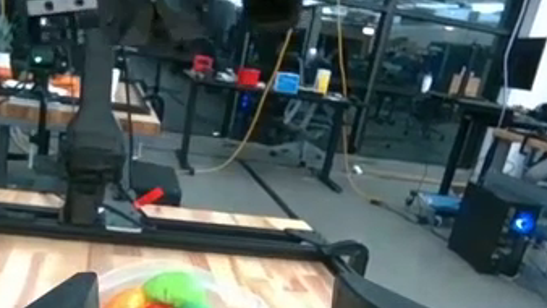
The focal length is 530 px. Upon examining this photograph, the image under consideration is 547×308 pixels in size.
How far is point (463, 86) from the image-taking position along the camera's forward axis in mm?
4375

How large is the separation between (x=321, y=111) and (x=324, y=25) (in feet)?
2.403

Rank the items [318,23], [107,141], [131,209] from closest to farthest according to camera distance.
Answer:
[107,141], [131,209], [318,23]

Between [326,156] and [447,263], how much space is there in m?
1.704

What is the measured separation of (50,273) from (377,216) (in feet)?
12.149

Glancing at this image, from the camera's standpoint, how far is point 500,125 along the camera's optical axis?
3971 mm

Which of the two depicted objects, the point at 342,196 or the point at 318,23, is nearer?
the point at 342,196

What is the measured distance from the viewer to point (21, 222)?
2.172 feet

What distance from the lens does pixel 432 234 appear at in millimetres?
3963

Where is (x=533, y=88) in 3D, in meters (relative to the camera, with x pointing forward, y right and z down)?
(4.130, 1.804, -0.446)

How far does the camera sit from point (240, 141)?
4859 millimetres

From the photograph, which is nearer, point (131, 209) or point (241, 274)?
point (241, 274)

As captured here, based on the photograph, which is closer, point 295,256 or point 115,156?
point 115,156

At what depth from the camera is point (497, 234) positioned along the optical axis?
3424mm

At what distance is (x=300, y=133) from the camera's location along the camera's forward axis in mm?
4931

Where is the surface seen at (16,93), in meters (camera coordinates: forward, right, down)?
(1.626, -0.833, -0.203)

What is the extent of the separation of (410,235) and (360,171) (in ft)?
5.183

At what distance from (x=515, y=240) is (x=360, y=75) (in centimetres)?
208.1

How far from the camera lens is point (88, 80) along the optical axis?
2.126 ft

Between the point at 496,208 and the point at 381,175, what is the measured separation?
192.7 cm

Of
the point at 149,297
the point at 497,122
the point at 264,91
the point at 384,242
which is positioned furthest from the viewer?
the point at 264,91

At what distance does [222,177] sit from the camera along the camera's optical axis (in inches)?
167.12

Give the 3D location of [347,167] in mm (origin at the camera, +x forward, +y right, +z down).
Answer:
(5281, 685, 144)
